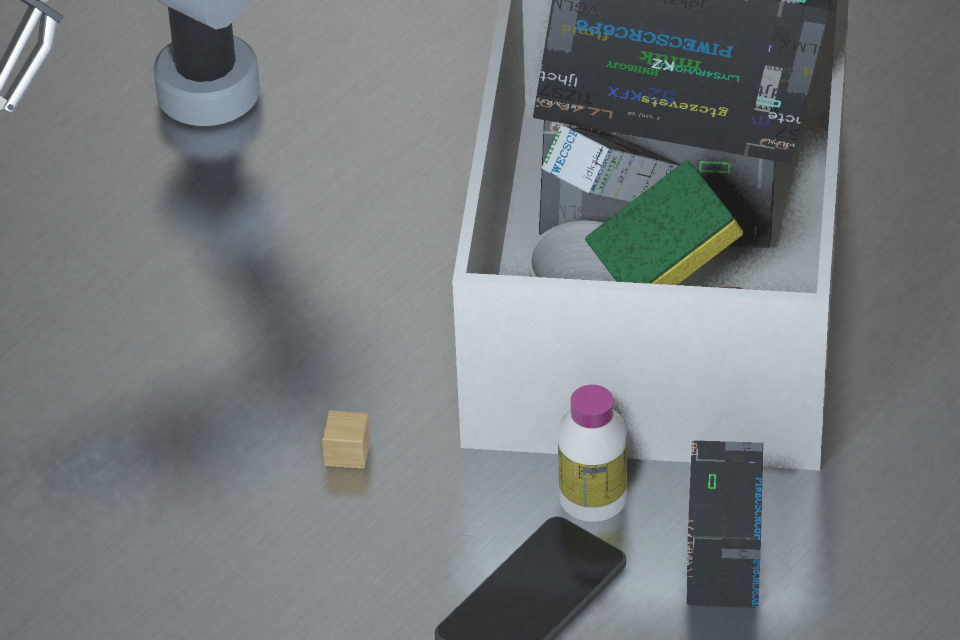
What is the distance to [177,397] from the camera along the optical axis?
8.944 ft

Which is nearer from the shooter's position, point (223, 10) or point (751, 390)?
point (751, 390)

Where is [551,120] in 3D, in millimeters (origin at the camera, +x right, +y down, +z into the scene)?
(53, -147, 2723)

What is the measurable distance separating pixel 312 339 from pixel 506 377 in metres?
0.203

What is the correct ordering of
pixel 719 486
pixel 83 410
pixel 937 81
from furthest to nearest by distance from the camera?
1. pixel 937 81
2. pixel 83 410
3. pixel 719 486

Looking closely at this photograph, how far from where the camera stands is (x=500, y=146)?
2757 mm

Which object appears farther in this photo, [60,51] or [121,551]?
[60,51]

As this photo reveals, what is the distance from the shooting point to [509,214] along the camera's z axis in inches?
112.19

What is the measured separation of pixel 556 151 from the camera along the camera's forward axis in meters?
2.682

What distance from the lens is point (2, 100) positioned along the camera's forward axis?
2677mm

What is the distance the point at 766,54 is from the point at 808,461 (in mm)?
293

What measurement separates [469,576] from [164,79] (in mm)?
552

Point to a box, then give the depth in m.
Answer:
(605, 164), 2.669 m

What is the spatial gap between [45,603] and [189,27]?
0.524 meters

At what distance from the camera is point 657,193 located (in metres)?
2.661

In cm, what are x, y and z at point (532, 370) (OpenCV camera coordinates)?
(3.7, 3.6, 261.6)

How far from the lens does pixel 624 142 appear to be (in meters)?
2.757

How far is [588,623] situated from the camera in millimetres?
2561

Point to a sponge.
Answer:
(665, 231)
